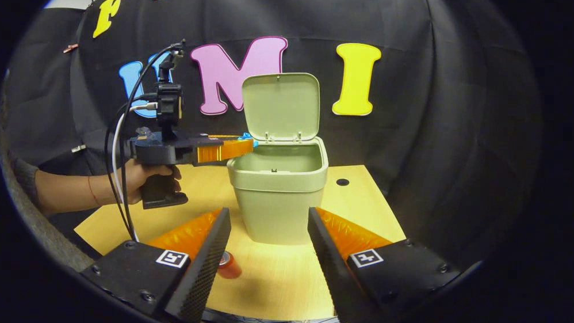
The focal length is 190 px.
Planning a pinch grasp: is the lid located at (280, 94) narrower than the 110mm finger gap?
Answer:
No
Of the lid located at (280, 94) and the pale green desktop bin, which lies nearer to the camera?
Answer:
The pale green desktop bin
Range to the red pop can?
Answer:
Approximately 271mm
